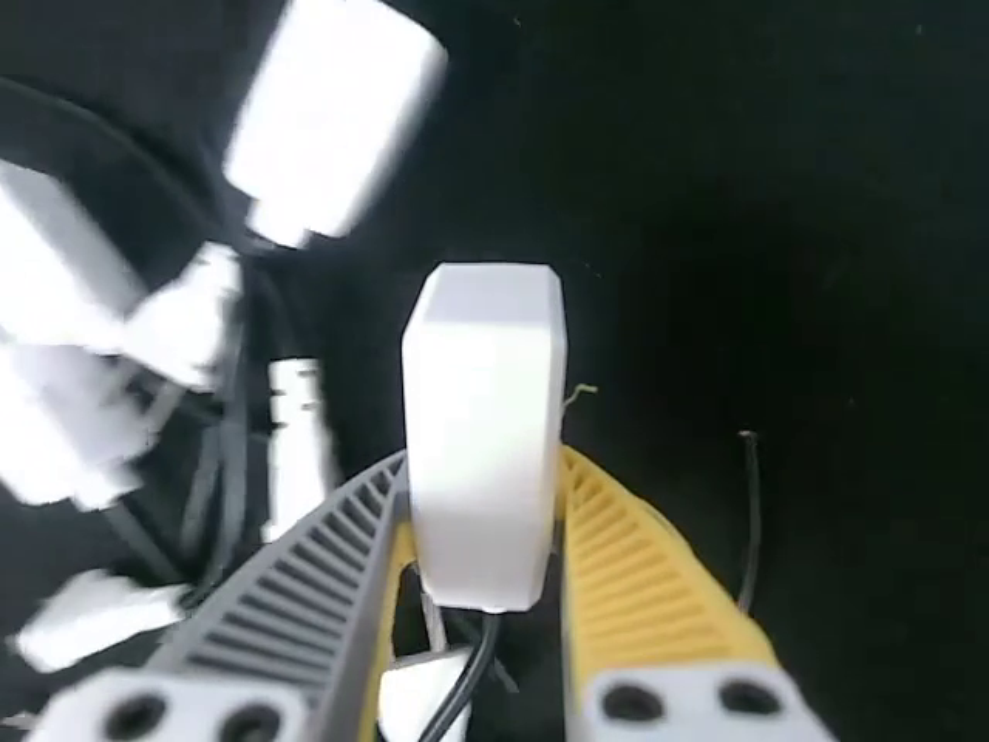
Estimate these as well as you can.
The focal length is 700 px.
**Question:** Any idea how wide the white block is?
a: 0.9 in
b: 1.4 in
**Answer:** a

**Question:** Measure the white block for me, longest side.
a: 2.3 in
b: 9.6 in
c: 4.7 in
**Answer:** a

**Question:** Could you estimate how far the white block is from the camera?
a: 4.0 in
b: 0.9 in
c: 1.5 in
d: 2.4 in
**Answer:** a

